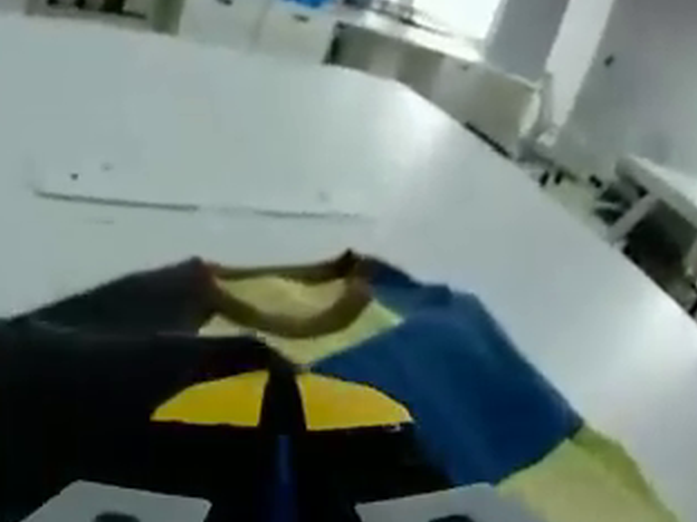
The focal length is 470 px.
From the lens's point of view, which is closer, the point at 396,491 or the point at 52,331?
the point at 396,491

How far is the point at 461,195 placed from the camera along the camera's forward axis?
589 millimetres

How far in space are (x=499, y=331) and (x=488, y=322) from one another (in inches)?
0.46

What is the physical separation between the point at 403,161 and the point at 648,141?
8.148 feet

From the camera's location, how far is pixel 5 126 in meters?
0.336

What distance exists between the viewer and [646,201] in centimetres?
181.8

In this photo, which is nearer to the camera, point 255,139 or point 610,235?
point 255,139

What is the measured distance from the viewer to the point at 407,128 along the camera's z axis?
769mm

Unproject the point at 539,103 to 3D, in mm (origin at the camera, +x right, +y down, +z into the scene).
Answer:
(1430, -1077, 3137)

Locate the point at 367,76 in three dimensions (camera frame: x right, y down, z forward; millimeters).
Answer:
(50, -411, 1014)

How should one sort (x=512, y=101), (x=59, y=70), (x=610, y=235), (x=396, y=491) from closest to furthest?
1. (x=396, y=491)
2. (x=59, y=70)
3. (x=610, y=235)
4. (x=512, y=101)

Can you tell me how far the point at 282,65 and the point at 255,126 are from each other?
14.52 inches

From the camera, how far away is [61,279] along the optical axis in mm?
242

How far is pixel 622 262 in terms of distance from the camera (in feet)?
2.013

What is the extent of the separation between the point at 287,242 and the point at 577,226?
505 millimetres

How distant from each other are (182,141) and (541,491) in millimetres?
429

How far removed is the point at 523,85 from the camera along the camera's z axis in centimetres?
303.2

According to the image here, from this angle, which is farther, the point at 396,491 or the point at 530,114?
the point at 530,114

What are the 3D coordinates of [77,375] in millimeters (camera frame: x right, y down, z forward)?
(-119, 57, 186)

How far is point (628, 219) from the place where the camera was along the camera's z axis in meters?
1.906

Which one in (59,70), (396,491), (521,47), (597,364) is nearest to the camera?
(396,491)

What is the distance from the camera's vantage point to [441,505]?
0.218 ft

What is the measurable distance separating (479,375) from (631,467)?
0.456 ft
